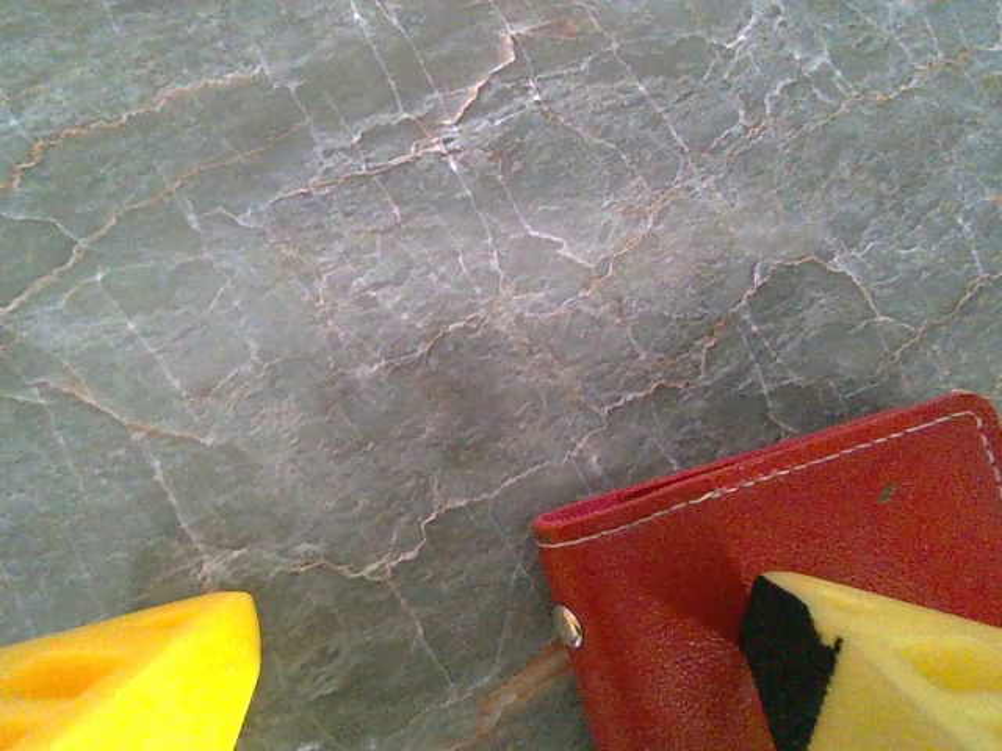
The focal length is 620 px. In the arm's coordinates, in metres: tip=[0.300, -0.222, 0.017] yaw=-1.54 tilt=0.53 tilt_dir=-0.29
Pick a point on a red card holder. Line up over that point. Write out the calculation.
Red card holder: pixel (882, 504)
Where the gripper would land: (493, 590)
Error right in the picture ≈ 0.059 m
Error up in the picture ≈ 0.014 m
Picture right, in the arm's axes = (cos(yaw), sin(yaw)) = (cos(-1.54), sin(-1.54)) = (0.031, -1.000)
Picture up, in the arm's axes = (-sin(yaw), cos(yaw)) = (1.000, 0.031)
Move = error right * picture right + error up * picture up = 0.059 * (0.031, -1.000) + 0.014 * (1.000, 0.031) = (0.016, -0.059) m
New position = tip + move = (0.300, -0.222) + (0.016, -0.059) = (0.316, -0.281) m
Distance to move = sqrt(0.016^2 + (-0.059)^2) = 0.061 m
Lined up to begin with (within 0.02 m)? 0.061 >= 0.02, so no
